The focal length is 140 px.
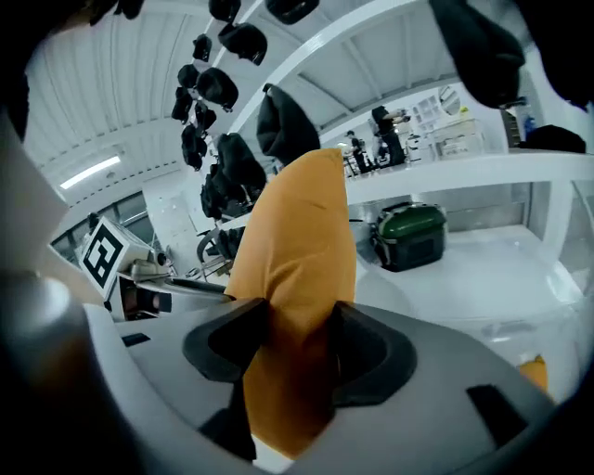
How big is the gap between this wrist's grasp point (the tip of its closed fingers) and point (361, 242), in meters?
0.659

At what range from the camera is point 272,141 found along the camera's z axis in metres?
0.311

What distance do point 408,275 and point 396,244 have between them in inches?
6.11

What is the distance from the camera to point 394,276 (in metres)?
0.544

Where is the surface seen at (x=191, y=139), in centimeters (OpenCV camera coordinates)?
(-66.6, -59.1, 66.1)

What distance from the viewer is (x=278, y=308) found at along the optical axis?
85 mm

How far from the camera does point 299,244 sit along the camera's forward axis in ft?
0.310

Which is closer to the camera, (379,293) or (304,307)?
(304,307)

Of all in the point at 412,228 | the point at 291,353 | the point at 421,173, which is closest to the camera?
the point at 291,353

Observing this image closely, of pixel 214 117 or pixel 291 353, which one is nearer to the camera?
pixel 291 353

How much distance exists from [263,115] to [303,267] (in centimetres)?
40.5

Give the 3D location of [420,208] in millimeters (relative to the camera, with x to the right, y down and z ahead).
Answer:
(532, -108, 487)

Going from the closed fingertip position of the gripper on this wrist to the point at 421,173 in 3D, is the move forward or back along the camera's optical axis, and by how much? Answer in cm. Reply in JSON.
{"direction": "forward", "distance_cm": 10.4}

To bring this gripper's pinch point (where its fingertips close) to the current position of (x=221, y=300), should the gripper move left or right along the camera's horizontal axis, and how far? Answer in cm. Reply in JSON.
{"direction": "left", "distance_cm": 6.3}

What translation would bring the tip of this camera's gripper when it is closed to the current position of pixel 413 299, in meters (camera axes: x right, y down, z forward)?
(0.430, 0.188, 0.293)

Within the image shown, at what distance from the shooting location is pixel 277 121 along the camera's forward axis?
289mm

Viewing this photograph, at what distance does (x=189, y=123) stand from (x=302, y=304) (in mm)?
1210

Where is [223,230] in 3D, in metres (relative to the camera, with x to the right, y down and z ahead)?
(-0.558, -0.021, 0.983)

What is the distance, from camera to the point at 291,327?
0.264 feet

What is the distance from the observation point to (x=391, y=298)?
26.0cm

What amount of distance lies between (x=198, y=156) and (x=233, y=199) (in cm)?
56.5

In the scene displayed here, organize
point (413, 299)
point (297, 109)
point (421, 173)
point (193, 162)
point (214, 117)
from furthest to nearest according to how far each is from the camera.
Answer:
point (193, 162) > point (214, 117) > point (413, 299) > point (297, 109) > point (421, 173)

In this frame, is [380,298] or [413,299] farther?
[413,299]

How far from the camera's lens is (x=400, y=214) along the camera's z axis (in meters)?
0.531

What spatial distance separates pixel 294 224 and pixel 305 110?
73.4 cm

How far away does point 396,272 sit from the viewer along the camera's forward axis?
1.838 ft

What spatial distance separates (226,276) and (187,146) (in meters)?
1.625
